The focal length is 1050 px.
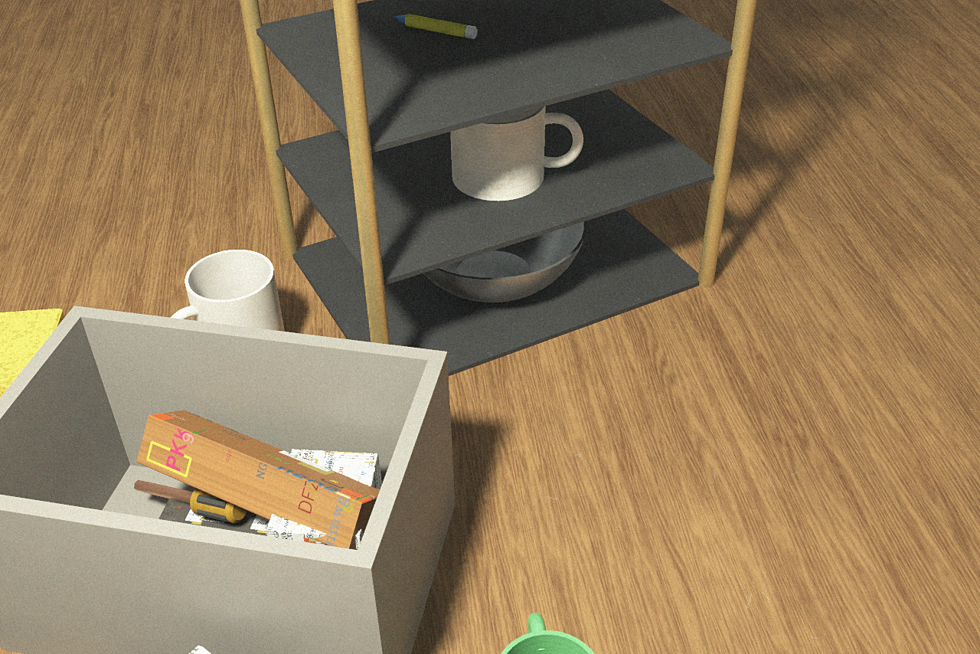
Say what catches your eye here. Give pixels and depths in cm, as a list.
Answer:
- screwdriver [196, 501]: 81.7 cm
- marker [438, 25]: 97.2 cm

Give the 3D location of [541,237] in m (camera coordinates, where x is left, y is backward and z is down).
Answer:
(-0.056, -1.142, -0.097)

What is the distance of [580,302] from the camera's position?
3.563 ft

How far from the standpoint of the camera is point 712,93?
1.446m

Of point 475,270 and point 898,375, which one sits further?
point 475,270

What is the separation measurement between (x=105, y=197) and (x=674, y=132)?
28.07 inches

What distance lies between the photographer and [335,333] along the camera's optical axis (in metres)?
1.060

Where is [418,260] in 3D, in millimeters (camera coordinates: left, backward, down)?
(63, -924, -58)

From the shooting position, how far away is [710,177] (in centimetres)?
102.5

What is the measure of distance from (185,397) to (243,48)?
34.32 inches

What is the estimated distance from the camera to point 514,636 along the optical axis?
786mm

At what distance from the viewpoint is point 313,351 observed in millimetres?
789

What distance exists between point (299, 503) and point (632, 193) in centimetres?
44.5

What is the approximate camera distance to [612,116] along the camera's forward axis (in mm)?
1121

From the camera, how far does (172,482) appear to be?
35.64 inches

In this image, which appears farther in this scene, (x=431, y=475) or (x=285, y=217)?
(x=285, y=217)

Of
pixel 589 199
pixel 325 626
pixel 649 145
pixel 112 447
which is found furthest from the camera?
pixel 649 145

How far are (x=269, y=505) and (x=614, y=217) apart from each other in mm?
587
